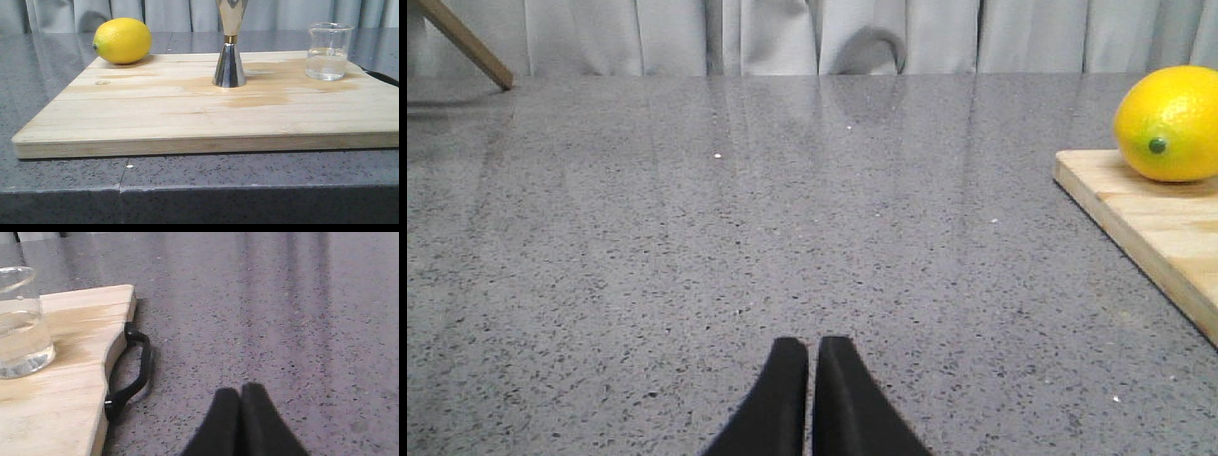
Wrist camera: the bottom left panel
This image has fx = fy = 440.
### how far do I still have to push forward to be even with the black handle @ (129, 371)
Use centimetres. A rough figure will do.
18

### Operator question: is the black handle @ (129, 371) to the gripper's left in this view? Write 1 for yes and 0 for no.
1

